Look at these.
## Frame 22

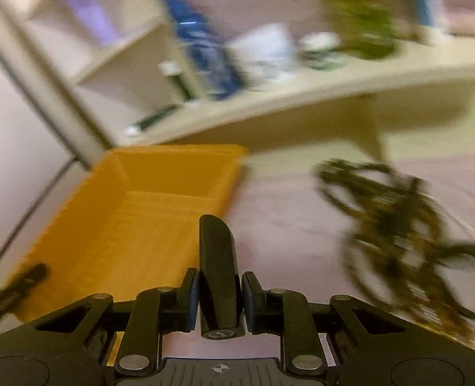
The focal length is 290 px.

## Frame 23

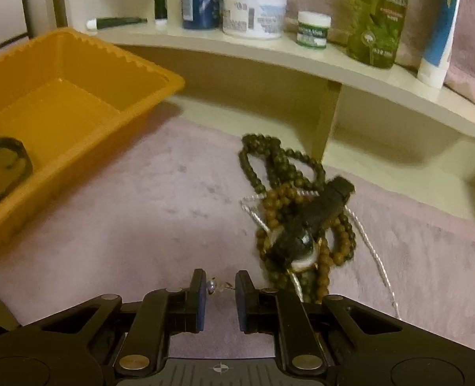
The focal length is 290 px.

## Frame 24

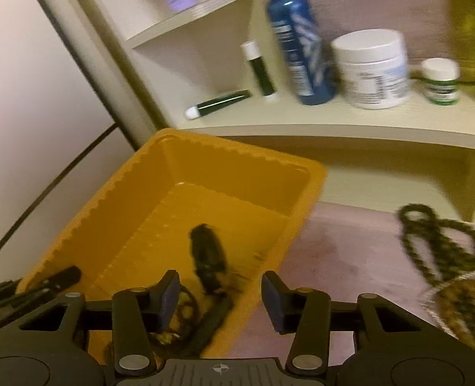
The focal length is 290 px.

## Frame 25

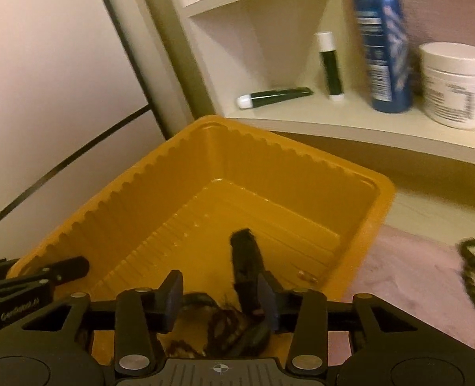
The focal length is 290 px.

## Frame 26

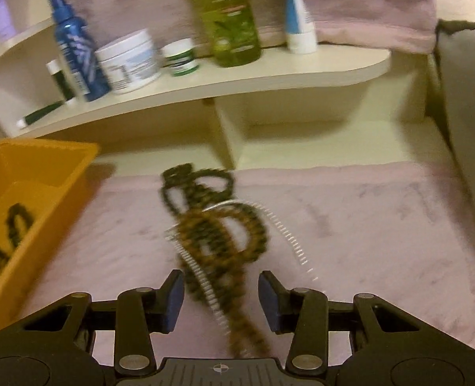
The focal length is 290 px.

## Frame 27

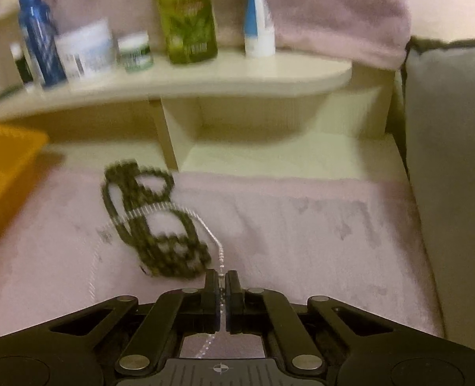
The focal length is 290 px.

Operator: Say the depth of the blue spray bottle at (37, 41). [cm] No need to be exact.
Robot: 25
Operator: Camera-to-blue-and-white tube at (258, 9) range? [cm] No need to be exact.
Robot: 22
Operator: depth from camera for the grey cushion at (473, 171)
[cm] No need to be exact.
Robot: 14
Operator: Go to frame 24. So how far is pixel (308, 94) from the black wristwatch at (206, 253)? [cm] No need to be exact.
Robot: 18
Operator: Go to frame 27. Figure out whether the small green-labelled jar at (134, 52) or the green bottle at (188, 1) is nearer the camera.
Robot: green bottle
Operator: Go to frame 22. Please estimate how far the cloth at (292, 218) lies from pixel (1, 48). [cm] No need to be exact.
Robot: 62
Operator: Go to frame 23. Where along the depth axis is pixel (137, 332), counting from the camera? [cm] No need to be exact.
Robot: 6
